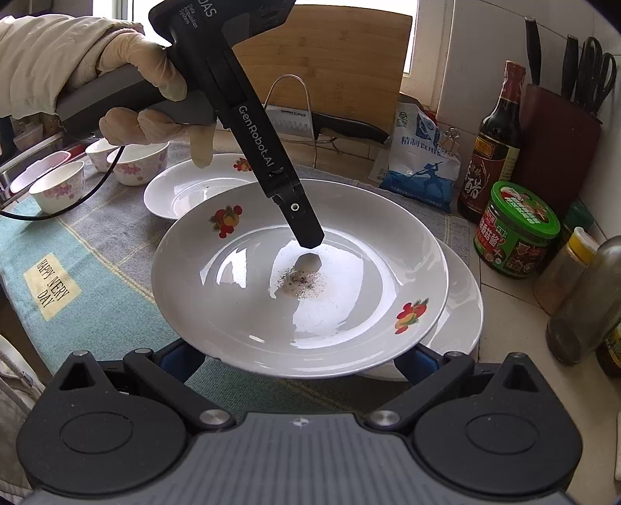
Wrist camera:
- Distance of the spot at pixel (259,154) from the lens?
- I'd say 0.135 m.
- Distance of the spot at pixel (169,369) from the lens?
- I'd say 0.095 m.
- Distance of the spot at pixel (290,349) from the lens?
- I'd say 0.135 m.
